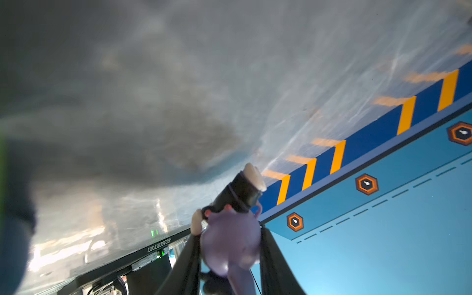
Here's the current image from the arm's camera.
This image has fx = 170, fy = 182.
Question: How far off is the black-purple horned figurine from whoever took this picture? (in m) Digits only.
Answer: 0.076

